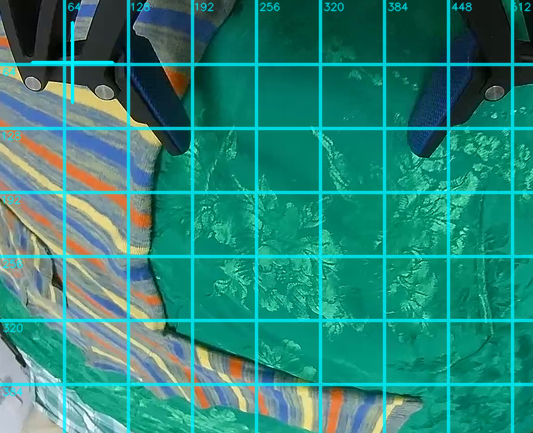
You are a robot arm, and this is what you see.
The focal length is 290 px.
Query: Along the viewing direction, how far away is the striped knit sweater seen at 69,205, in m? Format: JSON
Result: {"result_m": 0.190}
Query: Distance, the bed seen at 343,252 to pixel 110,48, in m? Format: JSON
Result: {"result_m": 0.134}
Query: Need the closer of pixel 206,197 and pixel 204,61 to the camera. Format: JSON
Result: {"result": "pixel 204,61"}
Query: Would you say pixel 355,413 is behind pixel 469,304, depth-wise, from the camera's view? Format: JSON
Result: {"result": true}
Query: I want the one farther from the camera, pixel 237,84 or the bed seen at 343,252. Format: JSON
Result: {"result": "bed seen at 343,252"}
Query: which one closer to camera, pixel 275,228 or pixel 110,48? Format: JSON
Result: {"result": "pixel 110,48"}
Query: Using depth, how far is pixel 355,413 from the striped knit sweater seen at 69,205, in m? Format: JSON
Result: {"result_m": 0.301}
